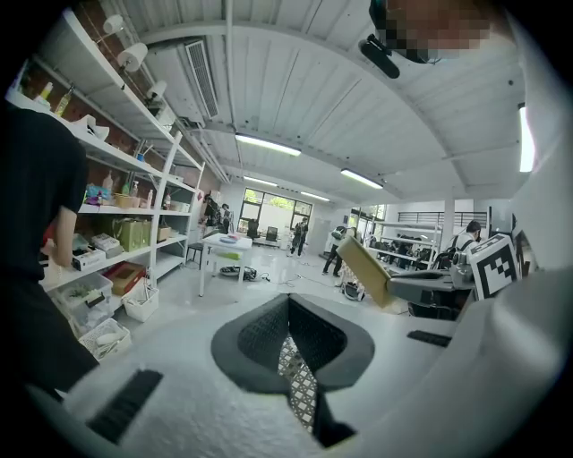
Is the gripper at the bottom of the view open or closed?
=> The gripper appears to be open, as there is a gap between its two dark jaws.
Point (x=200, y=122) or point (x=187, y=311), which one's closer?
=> Between point (x=187, y=311) and point (x=200, y=122), the one closer to the camera is point (x=187, y=311).
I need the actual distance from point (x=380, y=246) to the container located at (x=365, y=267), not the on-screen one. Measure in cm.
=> From point (x=380, y=246) to the container located at (x=365, y=267) it is 443 cm.
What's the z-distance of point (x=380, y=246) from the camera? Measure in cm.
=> The depth of point (x=380, y=246) is 366 cm.
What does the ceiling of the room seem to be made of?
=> The ceiling seems to be made of white-painted corrugated metal panels.
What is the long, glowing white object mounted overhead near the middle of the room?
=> It is a ceiling light fixture.
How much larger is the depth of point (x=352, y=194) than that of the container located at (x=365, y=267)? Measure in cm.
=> Subtracting the depth of the container located at (x=365, y=267) from that of point (x=352, y=194) gives 470 cm.
